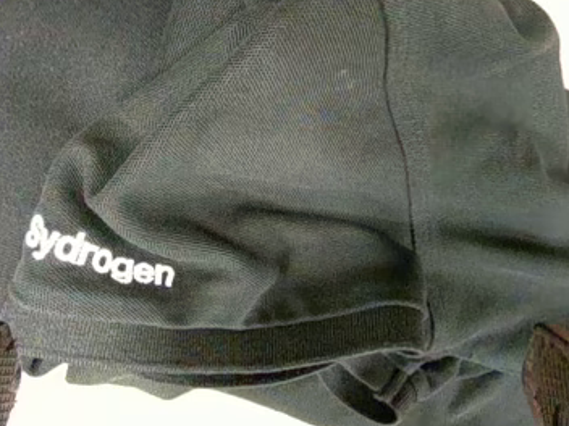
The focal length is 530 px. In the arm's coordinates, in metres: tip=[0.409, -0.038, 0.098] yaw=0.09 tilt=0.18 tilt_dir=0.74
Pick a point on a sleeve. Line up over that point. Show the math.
Sleeve: at (241, 196)
Spot straight below the gripper: (233, 166)
Offset right in the image ≈ 0.003 m
Offset up in the image ≈ -0.013 m
Image right, in the arm's axes = (cos(yaw), sin(yaw)) = (cos(0.09), sin(0.09)) = (0.996, 0.090)
Image up, in the arm's axes = (-sin(yaw), cos(yaw)) = (-0.090, 0.996)
Move = offset right × image right + offset up × image up = 0.003 × (0.996, 0.090) + (-0.013) × (-0.090, 0.996) = (0.004, -0.013) m
Target = tip + move = (0.409, -0.038) + (0.004, -0.013) = (0.413, -0.051) m
Length of the move = √(0.004² + (-0.013)²) = 0.014 m
Already lined up (within 0.02 m)? 0.014 < 0.02, so yes
